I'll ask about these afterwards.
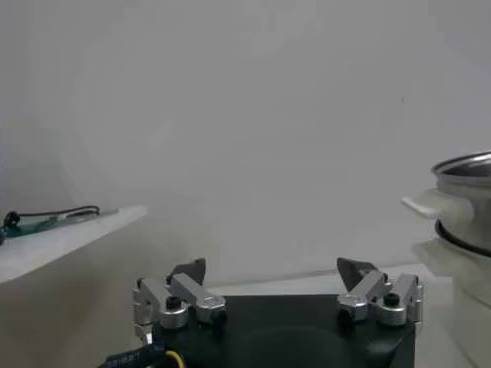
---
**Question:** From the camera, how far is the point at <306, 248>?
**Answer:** around 70cm

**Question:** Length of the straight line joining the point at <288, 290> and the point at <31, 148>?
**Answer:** around 67cm

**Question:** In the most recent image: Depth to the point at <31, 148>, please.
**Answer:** around 78cm

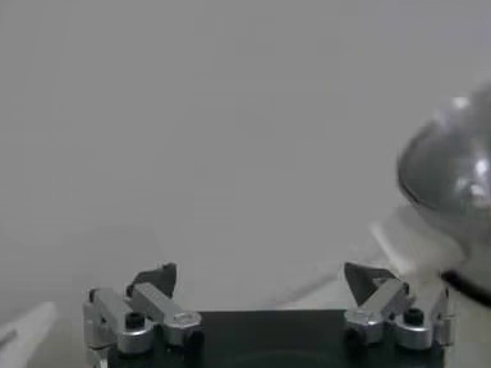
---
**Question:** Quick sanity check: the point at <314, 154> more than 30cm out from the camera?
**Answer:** yes

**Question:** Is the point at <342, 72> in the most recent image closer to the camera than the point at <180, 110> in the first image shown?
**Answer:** yes

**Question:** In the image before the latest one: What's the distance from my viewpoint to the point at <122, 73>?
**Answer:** around 72cm

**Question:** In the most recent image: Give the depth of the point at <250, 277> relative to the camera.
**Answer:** around 69cm

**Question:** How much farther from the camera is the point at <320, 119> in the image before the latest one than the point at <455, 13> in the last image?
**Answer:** 9cm

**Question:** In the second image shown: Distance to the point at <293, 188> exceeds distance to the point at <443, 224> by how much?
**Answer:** around 36cm

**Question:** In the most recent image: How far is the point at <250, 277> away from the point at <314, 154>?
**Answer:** around 22cm

